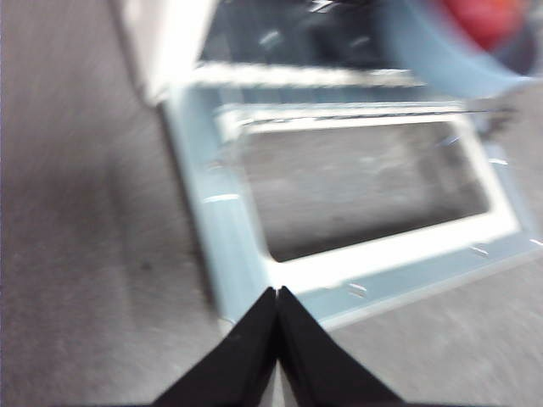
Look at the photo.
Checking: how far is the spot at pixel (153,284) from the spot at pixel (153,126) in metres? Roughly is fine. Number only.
0.11
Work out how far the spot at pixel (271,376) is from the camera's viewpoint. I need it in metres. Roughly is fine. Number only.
0.10
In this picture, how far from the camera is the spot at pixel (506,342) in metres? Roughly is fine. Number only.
0.33
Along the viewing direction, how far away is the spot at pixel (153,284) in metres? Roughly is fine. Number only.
0.23
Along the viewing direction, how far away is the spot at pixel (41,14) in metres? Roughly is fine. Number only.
0.27
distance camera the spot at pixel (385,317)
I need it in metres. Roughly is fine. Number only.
0.29
